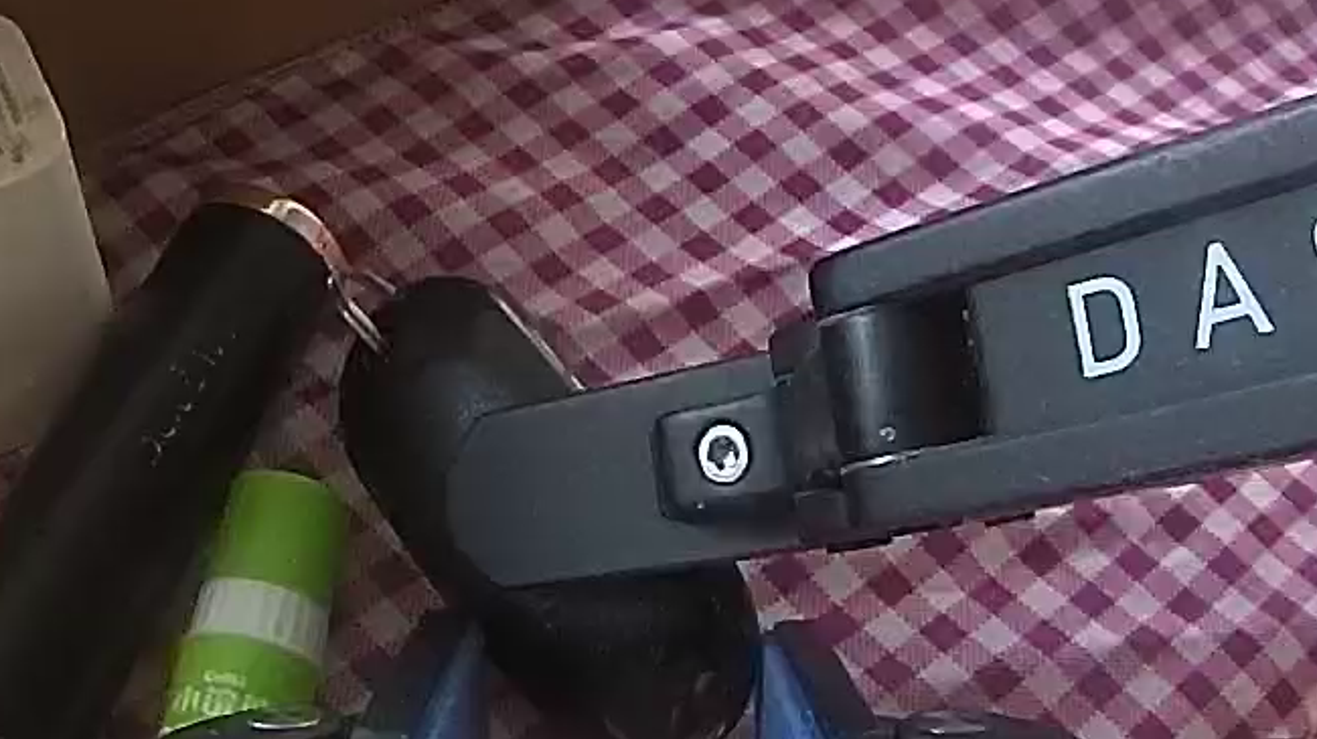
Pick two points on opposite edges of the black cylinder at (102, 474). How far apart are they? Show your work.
True size ≈ 2.1 cm
Opposite edges: (40, 440), (212, 536)
Size in pixels = √((212 - 40)² + (536 - 440)²) = 197 px
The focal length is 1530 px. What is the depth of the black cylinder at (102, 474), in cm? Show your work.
Depth = focal length × true size / size in pixels = 1530 × 2.1 / 197 = 16.3 cm
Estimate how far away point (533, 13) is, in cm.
23.0
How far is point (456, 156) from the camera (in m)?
0.211
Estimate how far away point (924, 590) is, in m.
0.179
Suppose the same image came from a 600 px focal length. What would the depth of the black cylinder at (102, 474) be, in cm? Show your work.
Depth = focal length × true size / size in pixels = 600 × 2.1 / 197 = 6.4 cm
